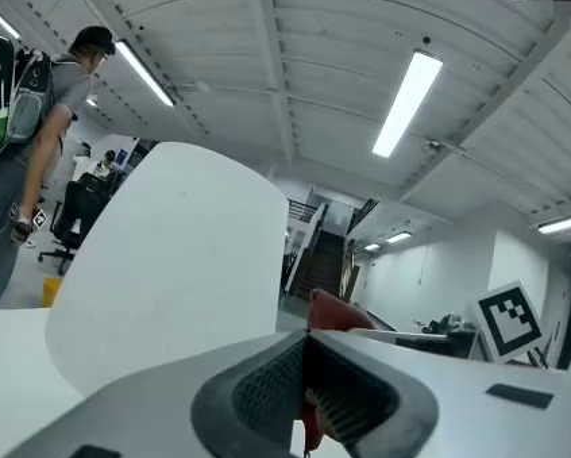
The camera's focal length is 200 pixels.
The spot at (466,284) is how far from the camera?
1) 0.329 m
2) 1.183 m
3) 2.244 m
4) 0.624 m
3
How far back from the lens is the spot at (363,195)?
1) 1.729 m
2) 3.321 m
2
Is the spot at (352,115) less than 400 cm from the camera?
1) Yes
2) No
1
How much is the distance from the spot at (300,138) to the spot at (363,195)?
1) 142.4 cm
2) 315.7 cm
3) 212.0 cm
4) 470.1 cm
1
